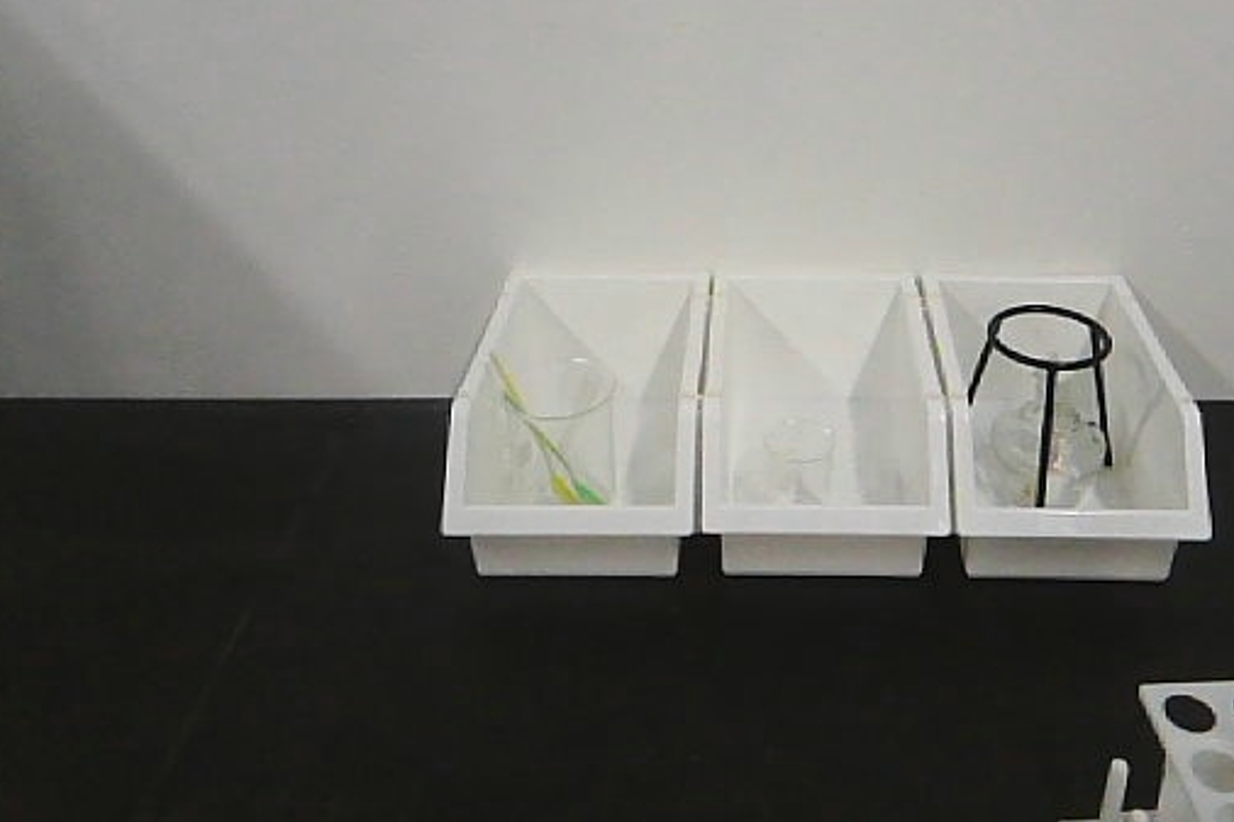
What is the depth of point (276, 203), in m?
0.906
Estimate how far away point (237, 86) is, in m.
0.868
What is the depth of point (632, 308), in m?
0.920
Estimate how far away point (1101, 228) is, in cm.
90.1
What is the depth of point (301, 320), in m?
0.944
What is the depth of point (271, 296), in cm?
93.7
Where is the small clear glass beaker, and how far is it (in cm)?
(796, 450), 88.5 cm
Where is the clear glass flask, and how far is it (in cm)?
(1013, 408), 94.7 cm
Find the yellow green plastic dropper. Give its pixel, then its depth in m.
(567, 479), 0.840 m
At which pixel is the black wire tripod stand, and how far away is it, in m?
(1047, 337), 0.920 m
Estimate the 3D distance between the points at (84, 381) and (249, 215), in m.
0.208
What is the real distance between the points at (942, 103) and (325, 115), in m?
0.448
